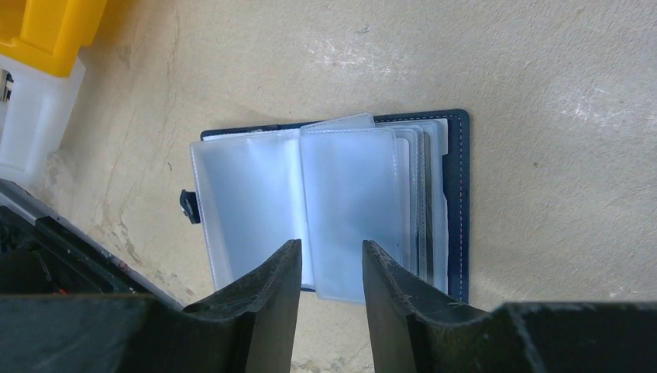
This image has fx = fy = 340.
**Question:** Along the tool's pointing axis, how far past the tip is the holder at (459, 202)?
**Answer:** around 2.2 centimeters

**Question:** What's the lateral misalignment of the holder at (459, 202) relative to the jaws?
**Answer:** 6.1 centimeters right

